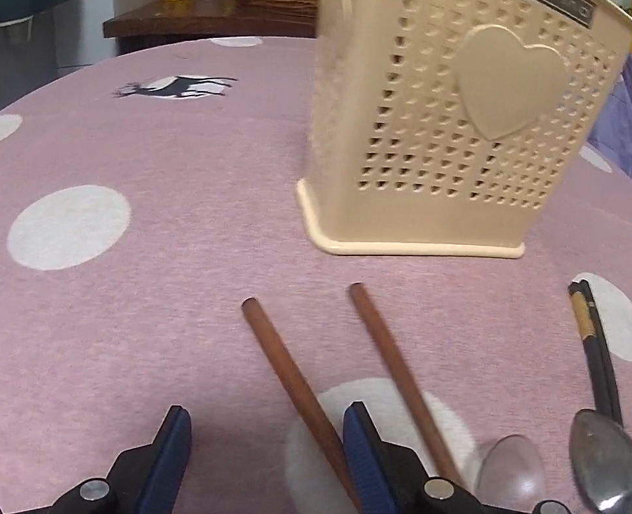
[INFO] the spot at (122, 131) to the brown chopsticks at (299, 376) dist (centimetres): 22.3
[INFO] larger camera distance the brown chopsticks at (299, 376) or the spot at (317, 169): spot at (317, 169)
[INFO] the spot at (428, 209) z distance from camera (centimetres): 18.3
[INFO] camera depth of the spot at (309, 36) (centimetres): 66.2
